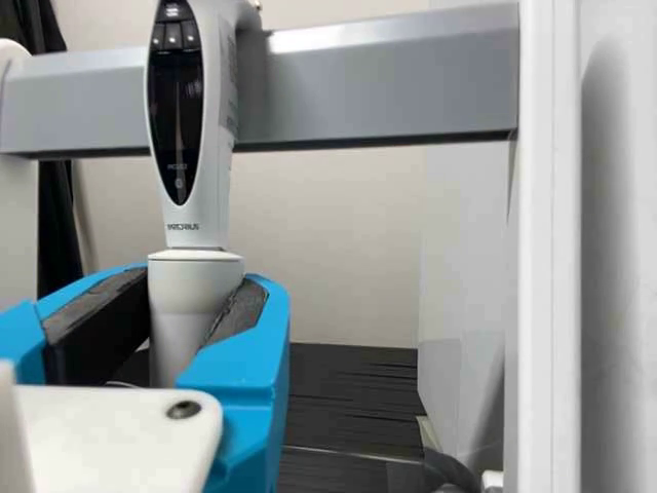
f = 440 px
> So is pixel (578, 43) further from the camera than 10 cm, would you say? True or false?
True
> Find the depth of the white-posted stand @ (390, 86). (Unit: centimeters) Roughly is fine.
Roughly 18 cm.
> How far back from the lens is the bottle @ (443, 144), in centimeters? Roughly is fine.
I can't see the bottle here.
